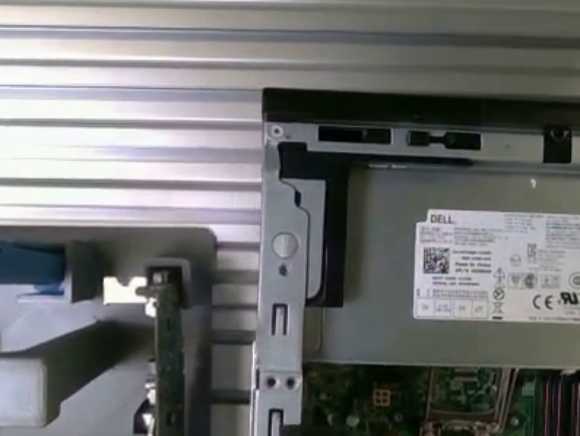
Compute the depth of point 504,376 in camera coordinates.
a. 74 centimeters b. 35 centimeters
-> b.
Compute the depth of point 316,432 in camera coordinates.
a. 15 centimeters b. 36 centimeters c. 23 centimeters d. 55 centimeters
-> a.
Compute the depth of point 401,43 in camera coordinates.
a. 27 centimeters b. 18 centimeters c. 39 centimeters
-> c.
